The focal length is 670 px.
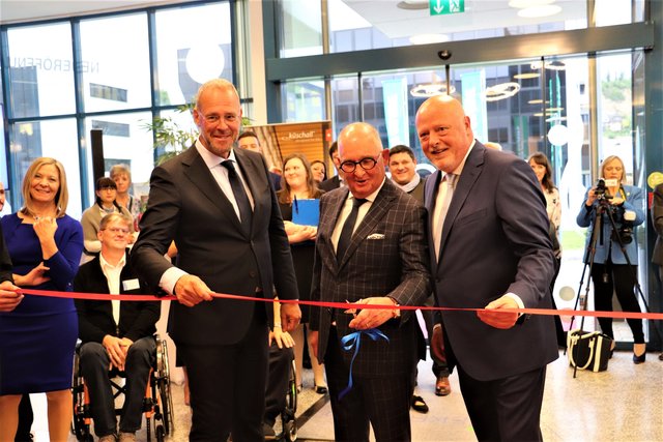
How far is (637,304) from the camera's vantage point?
21.0 feet

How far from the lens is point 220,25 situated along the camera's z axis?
420 inches

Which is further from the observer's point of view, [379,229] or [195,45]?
[195,45]

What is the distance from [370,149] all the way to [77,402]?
3.01 meters

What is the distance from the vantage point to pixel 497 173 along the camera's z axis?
2.38 metres

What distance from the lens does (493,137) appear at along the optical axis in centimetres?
806

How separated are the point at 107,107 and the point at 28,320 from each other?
8.16 metres

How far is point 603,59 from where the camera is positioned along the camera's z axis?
7.42 metres

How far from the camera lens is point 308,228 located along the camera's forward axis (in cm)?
501

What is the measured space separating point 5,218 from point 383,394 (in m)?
2.43

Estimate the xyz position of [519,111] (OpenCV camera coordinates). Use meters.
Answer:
(2.21, -1.29, 7.93)

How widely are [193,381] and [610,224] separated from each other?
16.8 feet

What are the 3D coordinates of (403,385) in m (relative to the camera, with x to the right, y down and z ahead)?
(0.28, 0.64, 2.62)

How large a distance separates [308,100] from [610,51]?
3584 millimetres

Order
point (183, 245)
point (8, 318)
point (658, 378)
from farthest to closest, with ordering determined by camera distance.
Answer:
1. point (658, 378)
2. point (8, 318)
3. point (183, 245)

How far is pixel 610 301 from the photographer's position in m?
6.62

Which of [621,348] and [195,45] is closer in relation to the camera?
[621,348]

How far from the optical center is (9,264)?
318 centimetres

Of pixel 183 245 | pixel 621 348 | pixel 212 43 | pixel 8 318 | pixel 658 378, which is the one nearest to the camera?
pixel 183 245

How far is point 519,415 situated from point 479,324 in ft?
1.14

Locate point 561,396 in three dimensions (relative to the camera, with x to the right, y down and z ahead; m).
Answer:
(1.83, 1.40, 5.36)

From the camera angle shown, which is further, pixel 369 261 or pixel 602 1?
pixel 602 1

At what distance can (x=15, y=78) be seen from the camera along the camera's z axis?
38.7 feet
